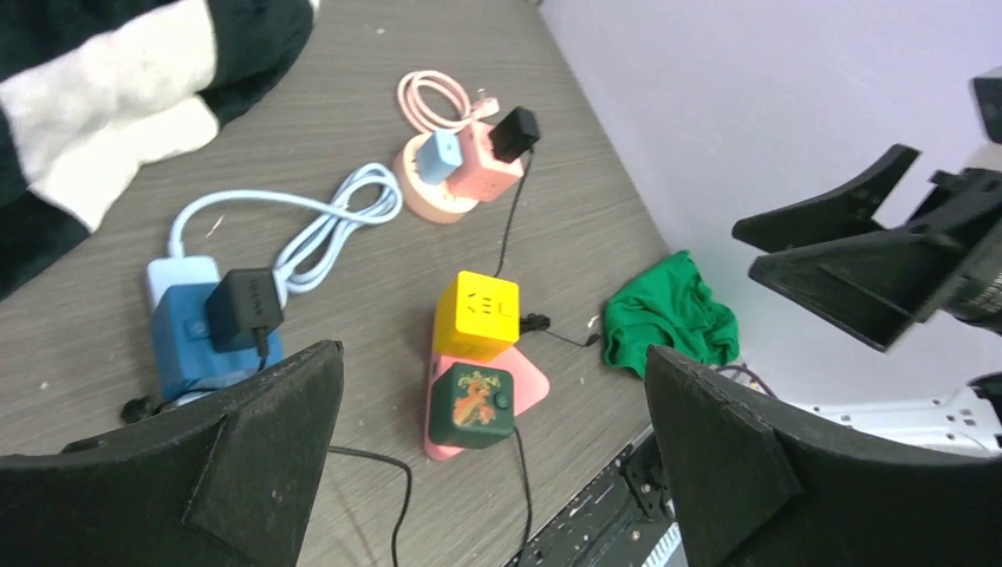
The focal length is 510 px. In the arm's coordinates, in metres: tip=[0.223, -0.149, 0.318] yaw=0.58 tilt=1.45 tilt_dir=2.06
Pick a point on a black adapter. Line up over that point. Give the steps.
Black adapter: pixel (513, 136)
Where the gripper would land: (244, 492)
Error right in the picture: about 0.142 m
Error up in the picture: about 0.332 m
Picture right, in the arm's axes = (cos(yaw), sin(yaw)) = (cos(0.58), sin(0.58)) = (0.836, 0.548)
Picture up, in the arm's axes = (-sin(yaw), cos(yaw)) = (-0.548, 0.836)
Move = error right * picture right + error up * picture up = 0.142 * (0.836, 0.548) + 0.332 * (-0.548, 0.836) = (-0.063, 0.355) m
Goal = tip + move = (0.223, -0.149) + (-0.063, 0.355) = (0.160, 0.206) m
Length of the move = sqrt((-0.063)^2 + 0.355^2) = 0.361 m
Already lined up (within 0.02 m)? 0.361 >= 0.02, so no
